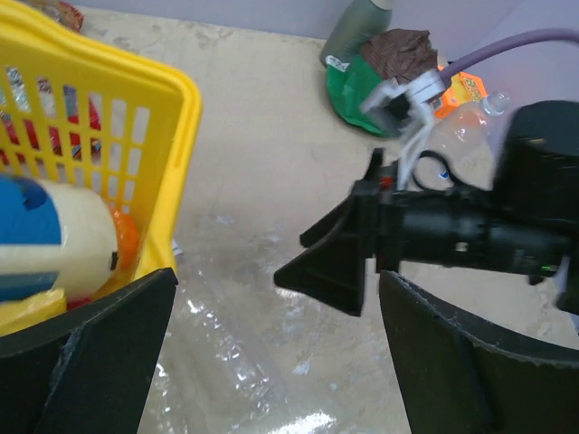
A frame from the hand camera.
- sensor-to-spot at pixel <55, 125> distance: 269 millimeters.
- sensor-to-spot at pixel <187, 126> distance: 222 millimeters.
- sensor-to-spot at pixel <430, 197> distance: 258 millimeters.
- sensor-to-spot at pixel <555, 87> distance: 695 millimeters.
- sensor-to-spot at pixel <348, 354> distance: 464 millimeters.
